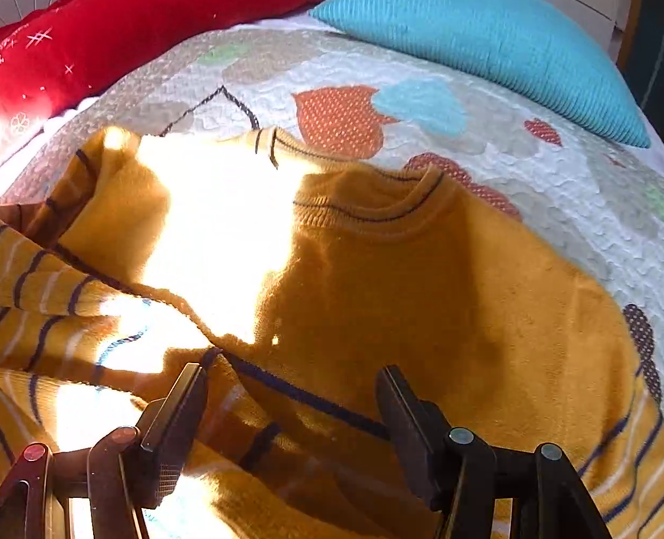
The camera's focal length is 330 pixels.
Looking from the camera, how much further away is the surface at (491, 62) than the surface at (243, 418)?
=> 16.8 cm
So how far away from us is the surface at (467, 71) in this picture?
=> 31.0 cm
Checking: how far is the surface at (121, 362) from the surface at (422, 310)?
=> 14.2 cm
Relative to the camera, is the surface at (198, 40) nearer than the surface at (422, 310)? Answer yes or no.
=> no
